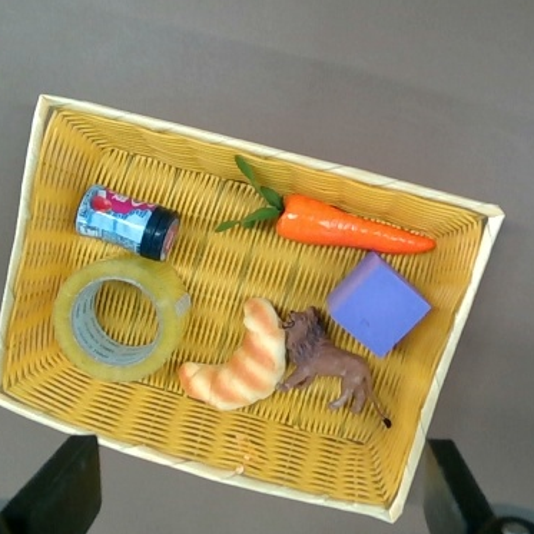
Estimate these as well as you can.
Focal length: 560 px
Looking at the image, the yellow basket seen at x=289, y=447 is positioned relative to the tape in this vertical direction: down.
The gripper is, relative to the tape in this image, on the right.
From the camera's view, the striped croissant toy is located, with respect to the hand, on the left.
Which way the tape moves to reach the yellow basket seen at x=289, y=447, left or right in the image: right.
